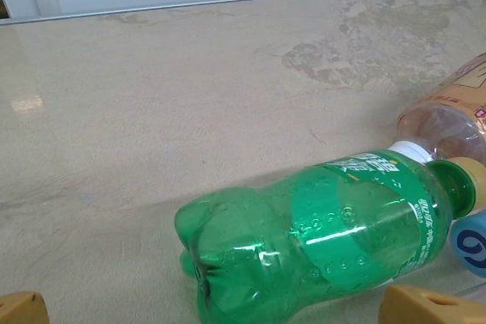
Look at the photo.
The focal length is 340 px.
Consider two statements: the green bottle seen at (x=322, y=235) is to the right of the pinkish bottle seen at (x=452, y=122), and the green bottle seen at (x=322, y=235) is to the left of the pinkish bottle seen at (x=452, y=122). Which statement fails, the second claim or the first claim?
the first claim

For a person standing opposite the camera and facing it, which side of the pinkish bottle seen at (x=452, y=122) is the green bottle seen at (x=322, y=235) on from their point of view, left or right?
right

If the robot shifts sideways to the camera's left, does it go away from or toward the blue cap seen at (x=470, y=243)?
away from

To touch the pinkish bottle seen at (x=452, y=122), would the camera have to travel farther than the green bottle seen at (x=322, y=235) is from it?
yes

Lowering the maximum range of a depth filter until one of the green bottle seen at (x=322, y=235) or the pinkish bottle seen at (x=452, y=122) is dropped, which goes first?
the pinkish bottle

